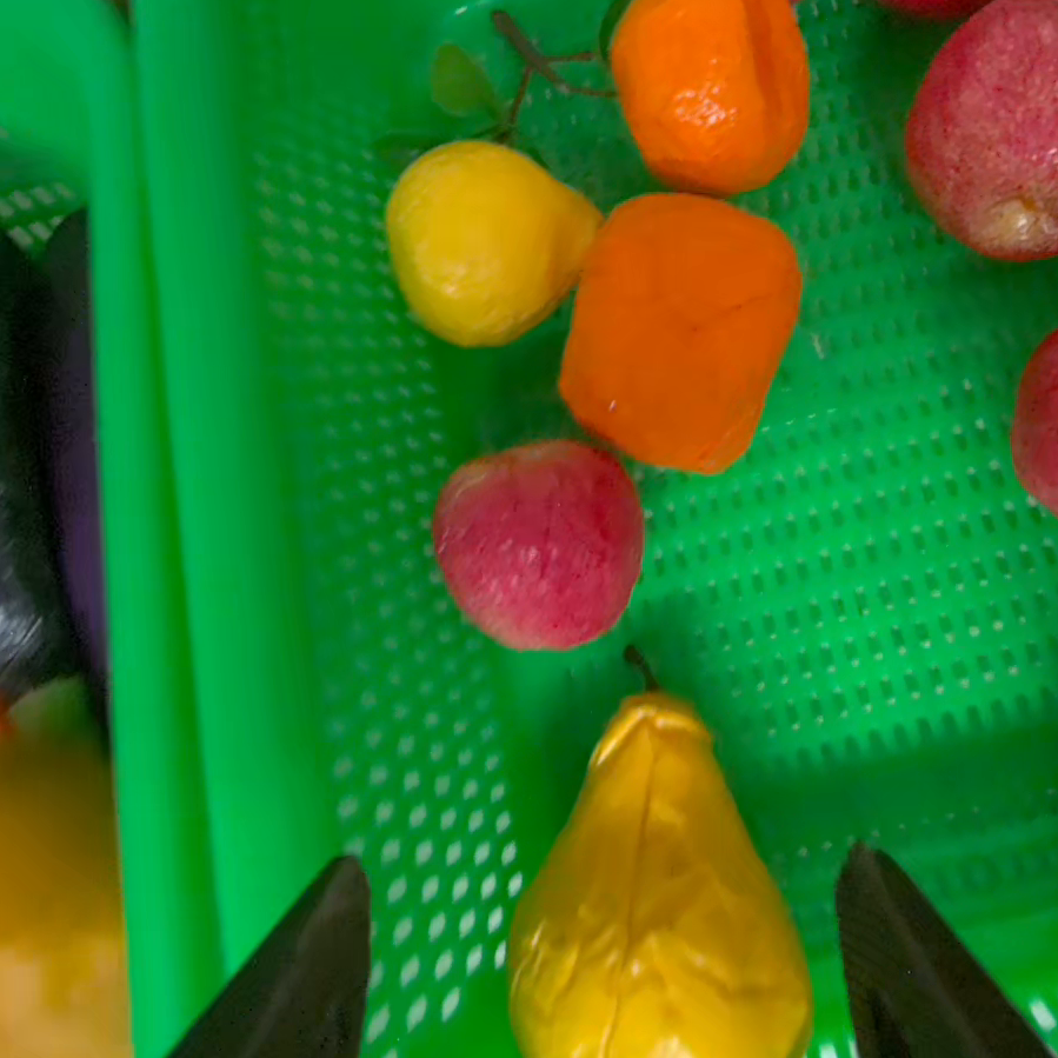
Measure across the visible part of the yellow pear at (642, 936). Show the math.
Real size ~ 6.1 cm
Endpoints: (508, 997), (772, 878)
Size in pixels = sqrt((772 - 508)**2 + (997 - 878)**2) = 290 px
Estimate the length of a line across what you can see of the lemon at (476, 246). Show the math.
Real size ~ 5.2 cm
Endpoints: (421, 325), (536, 163)
Size in pixels = sqrt((536 - 421)**2 + (325 - 163)**2) = 199 px
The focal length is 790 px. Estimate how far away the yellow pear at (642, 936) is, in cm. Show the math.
Depth = focal length * real size / size in pixels = 790 * 6.1 / 290 = 16.6 cm
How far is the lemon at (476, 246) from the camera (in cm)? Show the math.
Depth = focal length * real size / size in pixels = 790 * 5.2 / 199 = 20.6 cm
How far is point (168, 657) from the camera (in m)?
0.15
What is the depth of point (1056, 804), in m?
0.21
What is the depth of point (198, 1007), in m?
0.13
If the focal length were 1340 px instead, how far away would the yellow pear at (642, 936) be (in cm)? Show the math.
Depth = focal length * real size / size in pixels = 1340 * 6.1 / 290 = 28.2 cm
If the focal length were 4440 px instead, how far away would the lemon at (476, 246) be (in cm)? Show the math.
Depth = focal length * real size / size in pixels = 4440 * 5.2 / 199 = 116.0 cm
